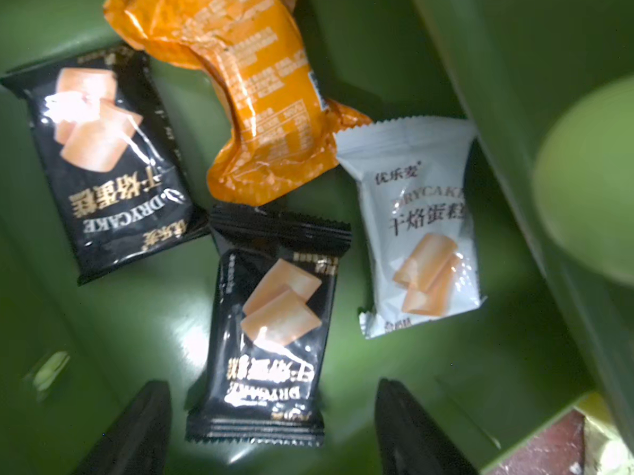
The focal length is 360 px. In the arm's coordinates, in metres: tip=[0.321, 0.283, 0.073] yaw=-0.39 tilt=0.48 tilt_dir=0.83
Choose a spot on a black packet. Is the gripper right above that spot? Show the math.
Black packet: pixel (261, 402)
Spot straight below the gripper: (256, 340)
Error right in the picture ~ 0.002 m
Error up in the picture ~ -0.023 m
Picture right, in the arm's axes = (cos(yaw), sin(yaw)) = (cos(-0.39), sin(-0.39)) = (0.925, -0.380)
Picture up, in the arm's axes = (-sin(yaw), cos(yaw)) = (0.380, 0.925)
Move = error right * picture right + error up * picture up = 0.002 * (0.925, -0.380) + (-0.023) * (0.380, 0.925) = (-0.007, -0.022) m
Target = tip + move = (0.321, 0.283) + (-0.007, -0.022) = (0.314, 0.261) m
Length of the move = sqrt((-0.007)**2 + (-0.022)**2) = 0.023 m
Lined up (within 0.02 m)? 0.023 >= 0.02, so no
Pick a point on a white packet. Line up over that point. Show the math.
White packet: pixel (406, 156)
Spot straight below the gripper: (256, 340)
Error right in the picture ~ 0.050 m
Error up in the picture ~ 0.063 m
Picture right, in the arm's axes = (cos(yaw), sin(yaw)) = (cos(-0.39), sin(-0.39)) = (0.925, -0.380)
Picture up, in the arm's axes = (-sin(yaw), cos(yaw)) = (0.380, 0.925)
Move = error right * picture right + error up * picture up = 0.050 * (0.925, -0.380) + 0.063 * (0.380, 0.925) = (0.070, 0.039) m
Target = tip + move = (0.321, 0.283) + (0.070, 0.039) = (0.391, 0.322) m
Length of the move = sqrt(0.070**2 + 0.039**2) = 0.080 m
Already lined up (within 0.02 m)? 0.080 >= 0.02, so no
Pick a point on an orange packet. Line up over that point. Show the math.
Orange packet: pixel (201, 2)
Spot straight below the gripper: (256, 340)
Error right in the picture ~ -0.020 m
Error up in the picture ~ 0.107 m
Picture right, in the arm's axes = (cos(yaw), sin(yaw)) = (cos(-0.39), sin(-0.39)) = (0.925, -0.380)
Picture up, in the arm's axes = (-sin(yaw), cos(yaw)) = (0.380, 0.925)
Move = error right * picture right + error up * picture up = -0.020 * (0.925, -0.380) + 0.107 * (0.380, 0.925) = (0.022, 0.107) m
Target = tip + move = (0.321, 0.283) + (0.022, 0.107) = (0.343, 0.390) m
Length of the move = sqrt(0.022**2 + 0.107**2) = 0.109 m
Already lined up (within 0.02 m)? 0.109 >= 0.02, so no
